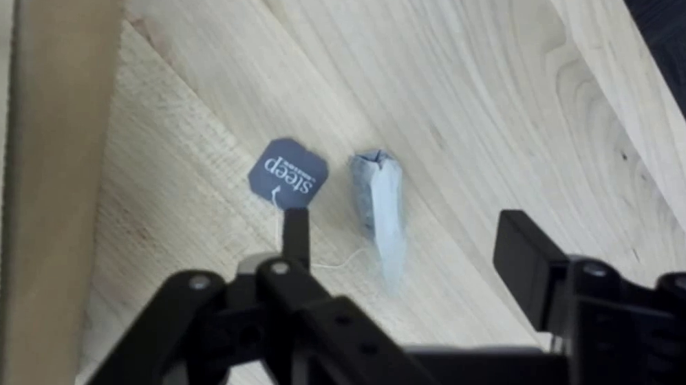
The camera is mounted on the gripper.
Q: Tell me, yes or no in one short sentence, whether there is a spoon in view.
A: No, there is no spoon in view.
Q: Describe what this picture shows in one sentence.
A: A black two-fingered gripper is positioned over a light wooden surface where a tea bag lies with its string and a dark paper tag.
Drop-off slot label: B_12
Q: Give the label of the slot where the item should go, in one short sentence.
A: The item should go in slot B_12.
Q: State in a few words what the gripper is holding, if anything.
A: Nothing; its jaws are open.
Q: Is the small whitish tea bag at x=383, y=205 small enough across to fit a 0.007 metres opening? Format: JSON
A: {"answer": false}
